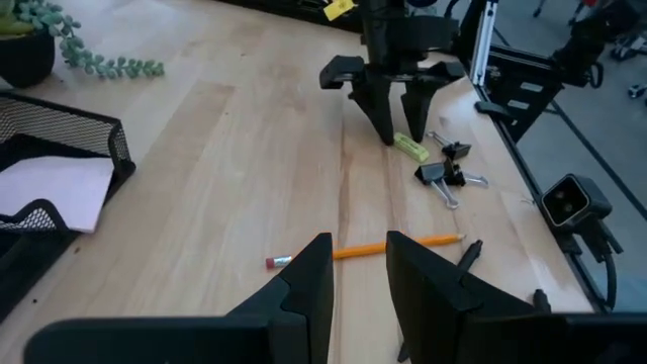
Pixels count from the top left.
Q1. Looking at the image, how far left or right of the fingertips is the orange pencil? In centimetres, please. Format: JSON Count left as positive.
A1. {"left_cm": -2.0}

Q2. If the gripper moves 36 cm in the direction it points, is it still short of the organizer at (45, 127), or not? Format: JSON
A2. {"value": false}

Q3. How far must I push the gripper forward so the fingertips line up with the orange pencil? In centimetres, please. Format: JSON
A3. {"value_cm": 14.3}

Q4. Is it a move to the right to line the TCP up with the organizer? Format: JSON
A4. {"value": false}

